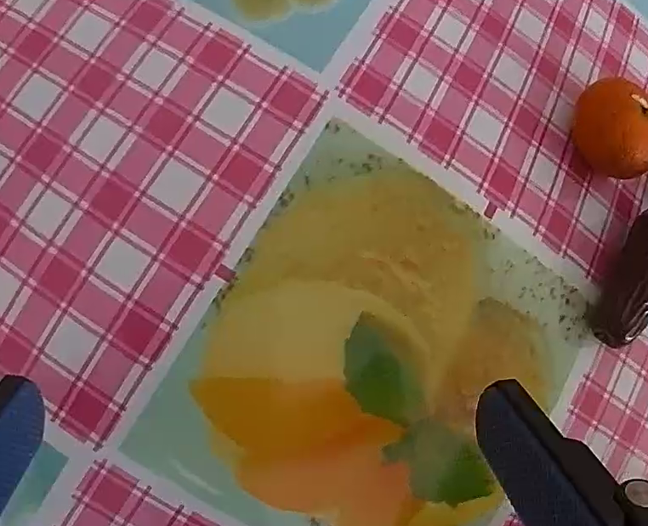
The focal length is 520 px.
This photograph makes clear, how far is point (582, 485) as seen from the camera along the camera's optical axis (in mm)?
76

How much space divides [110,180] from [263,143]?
0.04 meters

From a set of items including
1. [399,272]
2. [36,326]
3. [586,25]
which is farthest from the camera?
[586,25]

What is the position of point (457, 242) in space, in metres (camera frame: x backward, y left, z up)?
(-0.158, -0.041, 0.006)

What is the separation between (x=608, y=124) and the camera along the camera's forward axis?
0.495 ft

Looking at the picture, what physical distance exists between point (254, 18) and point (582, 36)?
13.3cm

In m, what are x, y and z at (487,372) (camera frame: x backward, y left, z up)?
(-0.156, -0.052, -0.035)

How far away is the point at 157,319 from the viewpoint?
0.14m

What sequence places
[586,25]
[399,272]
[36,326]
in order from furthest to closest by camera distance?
1. [586,25]
2. [399,272]
3. [36,326]

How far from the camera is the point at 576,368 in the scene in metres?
0.16

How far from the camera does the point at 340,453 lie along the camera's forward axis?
0.471 feet

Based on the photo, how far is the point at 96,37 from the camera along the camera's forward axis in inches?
5.48

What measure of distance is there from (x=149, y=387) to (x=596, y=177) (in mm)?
168

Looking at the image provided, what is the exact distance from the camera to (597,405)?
0.17m

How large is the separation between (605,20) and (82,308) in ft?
0.75

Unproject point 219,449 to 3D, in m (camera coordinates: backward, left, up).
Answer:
(-0.136, 0.028, -0.052)

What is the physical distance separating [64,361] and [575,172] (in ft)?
0.58

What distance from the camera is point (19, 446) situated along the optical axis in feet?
0.29

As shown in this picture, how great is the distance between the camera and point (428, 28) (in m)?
0.16

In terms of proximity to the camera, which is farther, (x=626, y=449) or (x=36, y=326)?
(x=626, y=449)

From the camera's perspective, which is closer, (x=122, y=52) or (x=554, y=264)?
(x=122, y=52)

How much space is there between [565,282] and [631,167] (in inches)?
1.81
